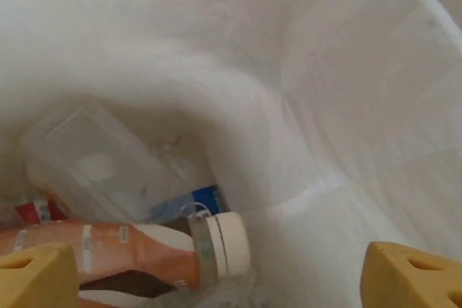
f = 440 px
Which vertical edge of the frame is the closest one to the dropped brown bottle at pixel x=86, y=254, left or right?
left
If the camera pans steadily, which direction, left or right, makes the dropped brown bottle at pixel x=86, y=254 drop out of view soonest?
right
